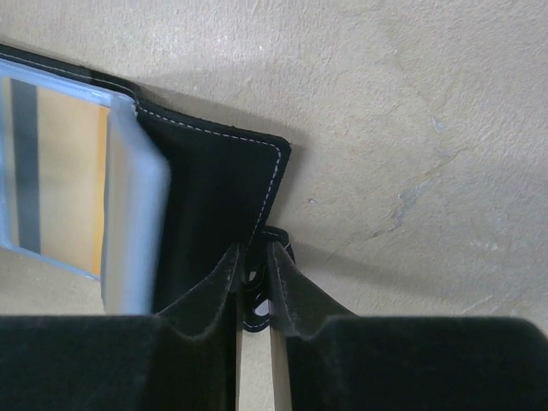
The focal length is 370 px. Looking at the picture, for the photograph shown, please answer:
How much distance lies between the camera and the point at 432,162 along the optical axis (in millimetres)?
134

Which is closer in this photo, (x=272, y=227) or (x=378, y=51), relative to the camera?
(x=378, y=51)

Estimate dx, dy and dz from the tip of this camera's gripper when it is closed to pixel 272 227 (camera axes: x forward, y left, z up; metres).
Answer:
(0.008, -0.007, 0.009)

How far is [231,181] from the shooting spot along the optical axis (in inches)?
5.76

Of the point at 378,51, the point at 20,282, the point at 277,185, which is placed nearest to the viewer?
the point at 378,51

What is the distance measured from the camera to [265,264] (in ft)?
0.502

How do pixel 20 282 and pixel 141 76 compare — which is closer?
pixel 141 76

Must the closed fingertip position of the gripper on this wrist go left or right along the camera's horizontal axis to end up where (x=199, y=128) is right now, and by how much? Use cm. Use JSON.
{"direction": "left", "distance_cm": 2.1}

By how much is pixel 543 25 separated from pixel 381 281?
0.101 metres

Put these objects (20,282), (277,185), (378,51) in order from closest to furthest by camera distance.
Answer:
(378,51) < (277,185) < (20,282)

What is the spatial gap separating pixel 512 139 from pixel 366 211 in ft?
0.175

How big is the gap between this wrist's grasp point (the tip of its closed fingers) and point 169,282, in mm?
49

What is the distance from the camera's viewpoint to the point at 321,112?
137mm

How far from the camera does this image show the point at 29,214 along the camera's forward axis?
17.8 cm

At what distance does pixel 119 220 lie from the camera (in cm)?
15.0

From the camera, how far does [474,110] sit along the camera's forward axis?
0.411 feet

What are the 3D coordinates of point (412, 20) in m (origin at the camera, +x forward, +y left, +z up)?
(0.120, -0.044, 0.059)

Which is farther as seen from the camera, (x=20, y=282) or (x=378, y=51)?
(x=20, y=282)

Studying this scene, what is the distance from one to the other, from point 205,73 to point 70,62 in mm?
61

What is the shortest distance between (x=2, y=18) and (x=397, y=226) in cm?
18.5

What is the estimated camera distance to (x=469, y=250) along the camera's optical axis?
0.466ft

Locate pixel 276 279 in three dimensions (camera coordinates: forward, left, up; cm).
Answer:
(10.3, -0.1, -2.1)

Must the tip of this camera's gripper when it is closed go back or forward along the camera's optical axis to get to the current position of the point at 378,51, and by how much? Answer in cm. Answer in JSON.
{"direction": "back", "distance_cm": 2.3}

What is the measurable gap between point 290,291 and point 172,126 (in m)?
0.084

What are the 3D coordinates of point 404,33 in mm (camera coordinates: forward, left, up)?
(122, -42, 56)

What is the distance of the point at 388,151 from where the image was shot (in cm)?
13.6

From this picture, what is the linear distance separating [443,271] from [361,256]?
0.032 meters
